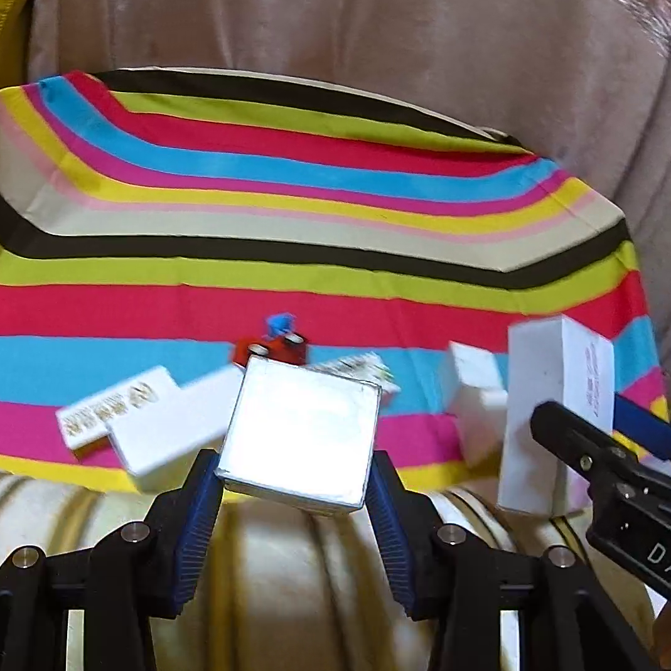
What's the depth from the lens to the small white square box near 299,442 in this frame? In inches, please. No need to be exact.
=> 4 in.
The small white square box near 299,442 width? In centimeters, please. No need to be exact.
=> 4 cm.
